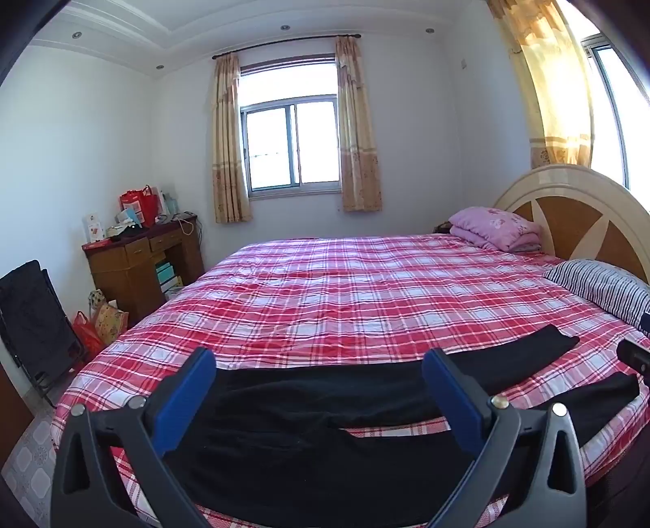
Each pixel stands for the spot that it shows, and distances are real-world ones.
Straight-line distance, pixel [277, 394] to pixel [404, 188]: 2.13 m.
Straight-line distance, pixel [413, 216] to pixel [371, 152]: 0.69 m.
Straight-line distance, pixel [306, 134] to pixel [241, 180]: 0.74 m.
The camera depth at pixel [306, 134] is 2.03 m.
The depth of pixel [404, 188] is 2.05 m.
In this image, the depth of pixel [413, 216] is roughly 2.11 m.
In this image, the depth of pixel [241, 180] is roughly 2.09 m.
